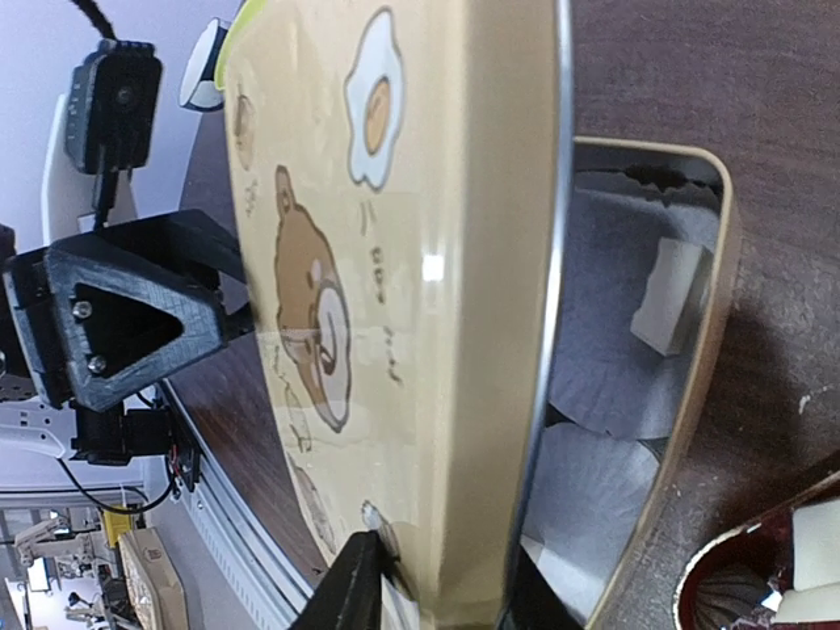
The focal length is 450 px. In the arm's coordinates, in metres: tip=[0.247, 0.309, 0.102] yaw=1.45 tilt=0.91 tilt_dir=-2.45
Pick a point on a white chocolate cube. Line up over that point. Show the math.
White chocolate cube: at (670, 295)
Spot straight below the gripper: (587, 479)
Error right in the image ~ 0.039 m
Error up in the image ~ 0.062 m
Image right, in the arm's axes = (cos(yaw), sin(yaw)) = (cos(1.45), sin(1.45)) = (0.121, 0.993)
Image up, in the arm's axes = (-sin(yaw), cos(yaw)) = (-0.993, 0.121)
Move = error right * image right + error up * image up = 0.039 * (0.121, 0.993) + 0.062 * (-0.993, 0.121) = (-0.057, 0.046) m
Goal = tip + move = (0.247, 0.309) + (-0.057, 0.046) = (0.190, 0.355) m
Length of the move = sqrt((-0.057)**2 + 0.046**2) = 0.073 m
Lined up already (within 0.02 m)? 0.073 >= 0.02, so no
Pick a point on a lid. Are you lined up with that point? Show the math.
Lid: at (394, 263)
Spot straight below the gripper: (587, 479)
Error right in the image ~ 0.024 m (measured parallel to the ground, though from here the point appears left of the landing spot)
Error up in the image ~ 0.056 m
Image right, in the arm's axes = (cos(yaw), sin(yaw)) = (cos(1.45), sin(1.45)) = (0.121, 0.993)
Image up, in the arm's axes = (-sin(yaw), cos(yaw)) = (-0.993, 0.121)
Move = error right * image right + error up * image up = 0.024 * (0.121, 0.993) + 0.056 * (-0.993, 0.121) = (-0.053, 0.031) m
Goal = tip + move = (0.247, 0.309) + (-0.053, 0.031) = (0.194, 0.340) m
Length of the move = sqrt((-0.053)**2 + 0.031**2) = 0.061 m
Lined up (within 0.02 m)? 0.061 >= 0.02, so no
